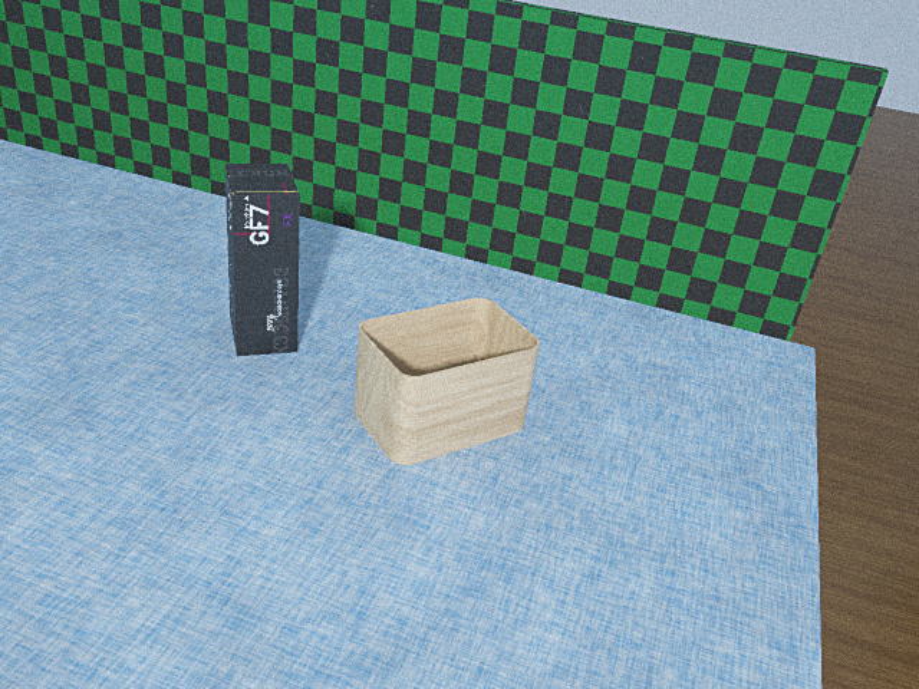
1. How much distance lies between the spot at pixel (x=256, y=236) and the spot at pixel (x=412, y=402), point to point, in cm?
18.2
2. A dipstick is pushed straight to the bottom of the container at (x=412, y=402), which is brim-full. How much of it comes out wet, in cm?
7.2
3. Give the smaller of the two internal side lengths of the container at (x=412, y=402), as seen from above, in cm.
7.6
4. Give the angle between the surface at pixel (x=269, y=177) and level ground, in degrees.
0
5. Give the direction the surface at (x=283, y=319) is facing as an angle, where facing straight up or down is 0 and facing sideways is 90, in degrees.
90
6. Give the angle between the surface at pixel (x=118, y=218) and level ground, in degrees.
0
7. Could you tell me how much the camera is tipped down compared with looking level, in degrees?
32
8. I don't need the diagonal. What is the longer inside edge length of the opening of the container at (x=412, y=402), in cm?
11.2
